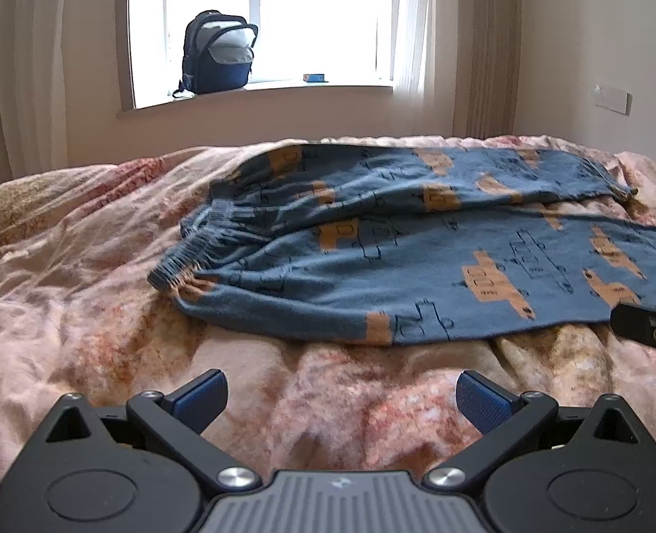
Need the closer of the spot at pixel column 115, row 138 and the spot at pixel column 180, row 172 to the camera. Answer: the spot at pixel column 180, row 172
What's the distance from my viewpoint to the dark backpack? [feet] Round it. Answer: 5ft
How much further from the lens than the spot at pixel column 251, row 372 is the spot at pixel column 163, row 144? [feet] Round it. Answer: 4ft
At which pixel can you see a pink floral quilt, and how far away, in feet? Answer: column 72, row 299, 1ft
